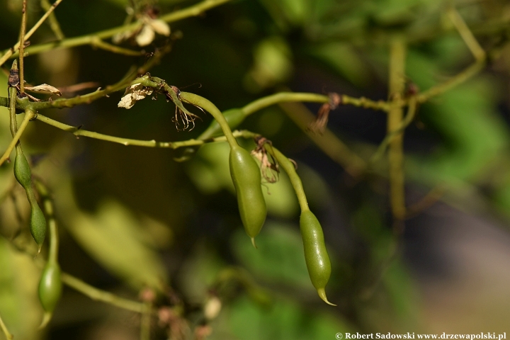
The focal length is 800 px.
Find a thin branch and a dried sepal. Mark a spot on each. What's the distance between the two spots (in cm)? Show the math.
Thin branch: pixel (137, 141), depth ≈ 17.9 cm
Dried sepal: pixel (266, 160), depth ≈ 18.7 cm
Gap in the image plane ≈ 2.9 cm
Depth gap = 18.7 - 17.9 = 0.8 cm
Distance = √(gap in the image plane² + depth gap²) = √(2.9² + 0.8²) = 3.0 cm
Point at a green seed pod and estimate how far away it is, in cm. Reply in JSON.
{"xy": [248, 190], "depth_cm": 16.7}
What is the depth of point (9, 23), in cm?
24.8
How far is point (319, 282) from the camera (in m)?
0.171
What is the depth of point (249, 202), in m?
0.168
